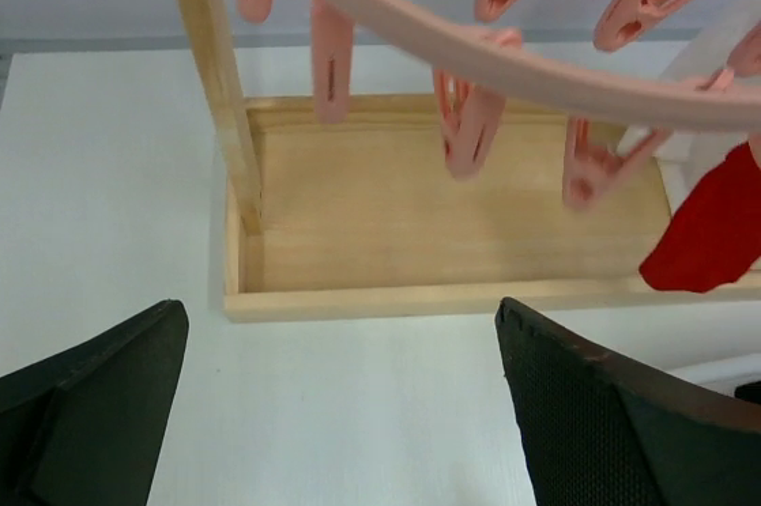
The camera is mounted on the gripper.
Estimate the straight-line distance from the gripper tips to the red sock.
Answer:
35.5 cm
